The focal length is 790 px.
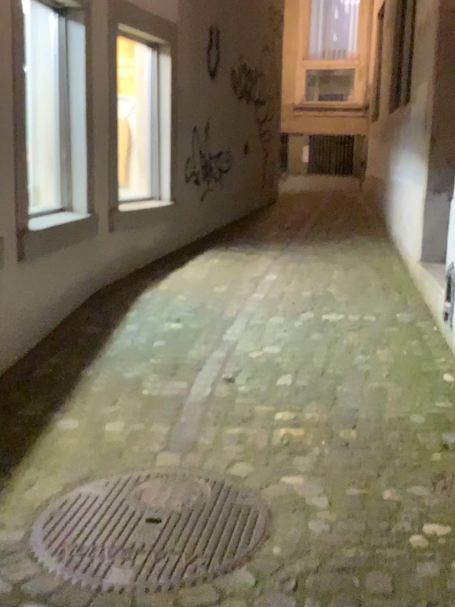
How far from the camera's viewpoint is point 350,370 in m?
3.68

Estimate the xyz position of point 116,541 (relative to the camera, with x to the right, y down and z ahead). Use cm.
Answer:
(-32, 68, 231)

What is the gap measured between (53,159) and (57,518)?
2633 millimetres

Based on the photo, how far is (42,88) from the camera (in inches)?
177

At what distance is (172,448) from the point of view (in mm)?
2935

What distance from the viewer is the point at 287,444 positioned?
295 centimetres

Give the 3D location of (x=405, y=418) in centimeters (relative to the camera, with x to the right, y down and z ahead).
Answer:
(72, 46, 315)

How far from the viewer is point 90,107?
4862 millimetres

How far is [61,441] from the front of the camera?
117 inches

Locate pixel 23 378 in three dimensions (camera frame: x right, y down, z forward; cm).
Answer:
(-90, 33, 358)

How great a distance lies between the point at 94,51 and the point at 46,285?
5.31ft

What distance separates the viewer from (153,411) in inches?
129

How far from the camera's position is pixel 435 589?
205 cm

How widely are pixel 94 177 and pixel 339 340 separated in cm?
190

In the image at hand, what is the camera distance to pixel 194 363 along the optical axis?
381 centimetres

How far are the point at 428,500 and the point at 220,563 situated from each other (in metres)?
0.74
